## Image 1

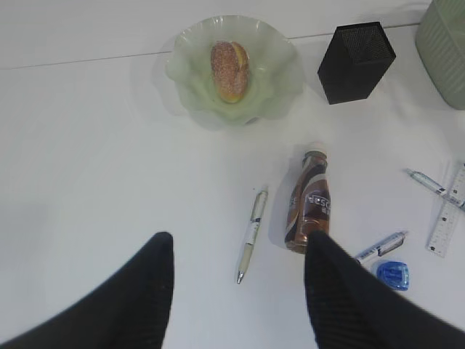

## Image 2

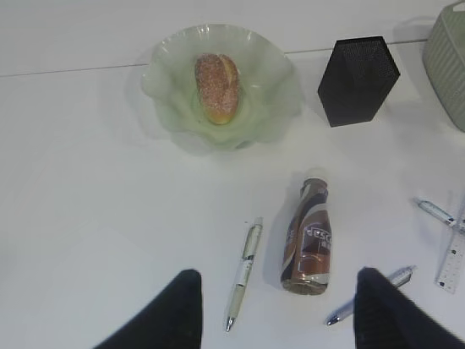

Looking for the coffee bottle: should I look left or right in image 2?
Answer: right
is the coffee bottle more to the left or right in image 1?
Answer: right
